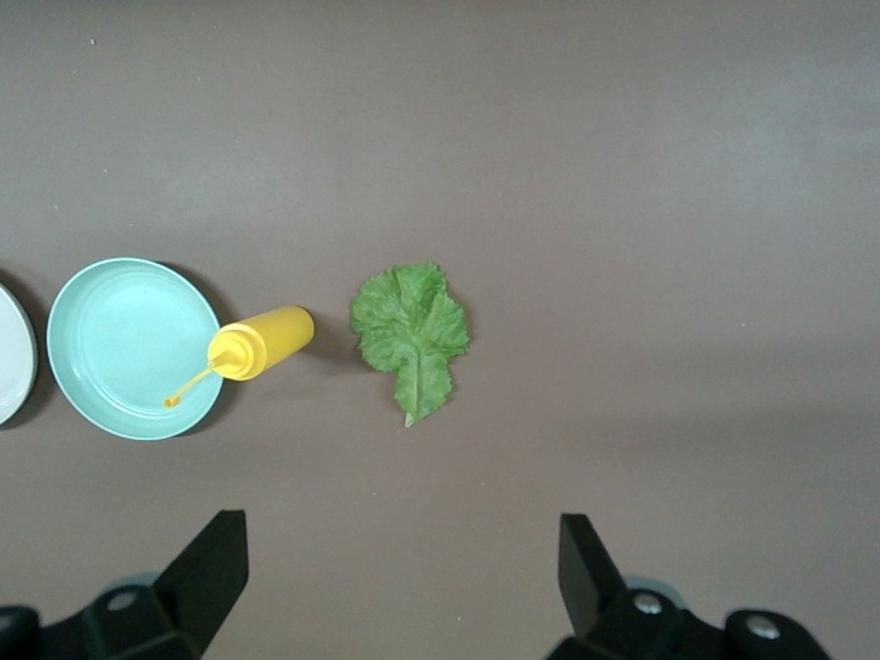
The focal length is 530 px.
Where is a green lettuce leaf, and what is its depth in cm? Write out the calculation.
Location: (410, 326)
Opposite edges: (379, 273), (447, 393)
Size in the image = √((447 − 379)² + (393 − 273)²) = 138 px
Actual size ≈ 14.2 cm
Distance from the camera = focal length × actual size / size in the image = 530 × 14.2 / 138 = 54.5 cm
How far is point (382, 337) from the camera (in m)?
0.55
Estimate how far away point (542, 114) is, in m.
0.51
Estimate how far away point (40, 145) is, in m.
0.56
